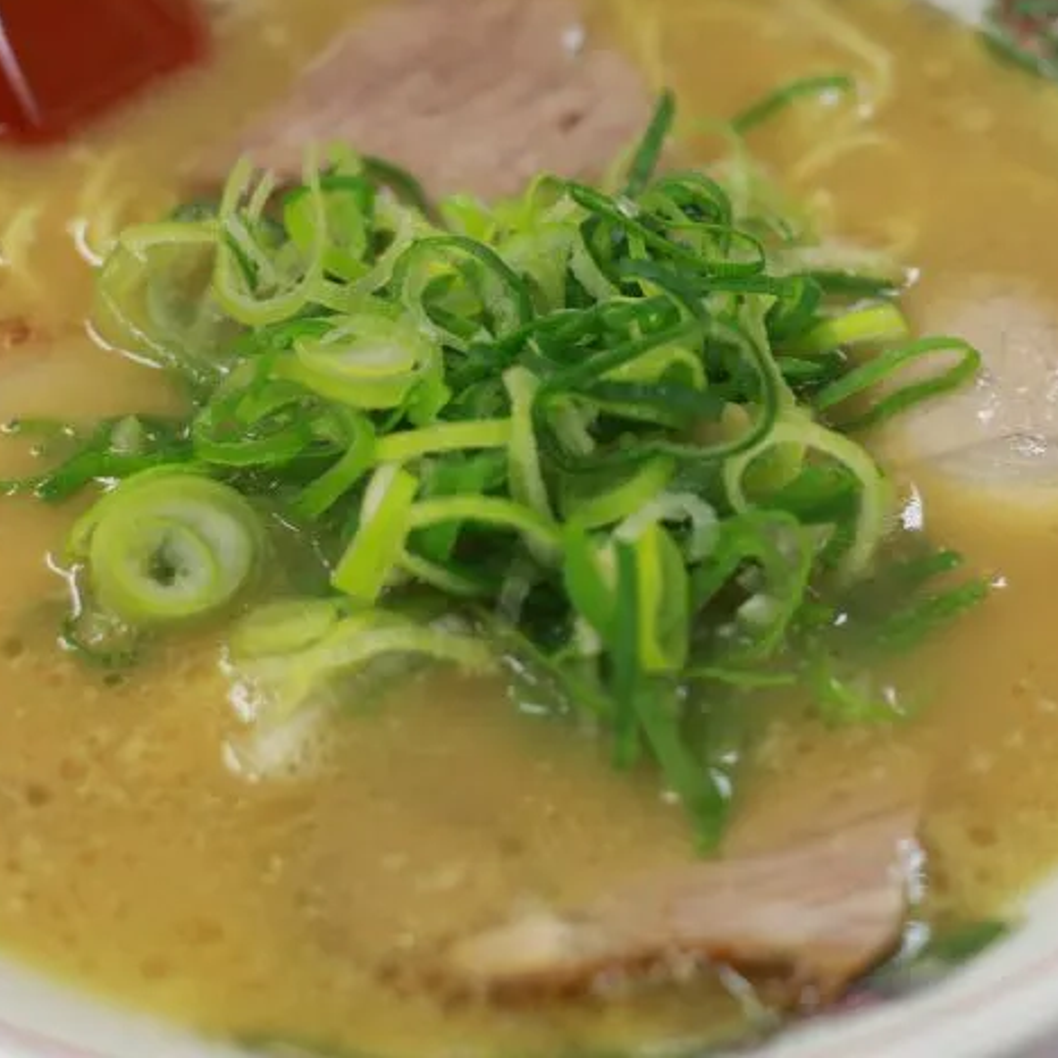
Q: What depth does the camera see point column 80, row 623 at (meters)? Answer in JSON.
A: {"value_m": 0.327}
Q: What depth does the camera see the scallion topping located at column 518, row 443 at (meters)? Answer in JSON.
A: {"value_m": 0.315}
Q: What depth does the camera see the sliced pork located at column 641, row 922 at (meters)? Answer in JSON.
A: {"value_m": 0.300}
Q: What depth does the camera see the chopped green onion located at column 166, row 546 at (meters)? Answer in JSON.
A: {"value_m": 0.325}
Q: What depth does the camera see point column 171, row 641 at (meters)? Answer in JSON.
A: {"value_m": 0.326}
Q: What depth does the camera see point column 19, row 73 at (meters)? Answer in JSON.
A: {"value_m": 0.389}
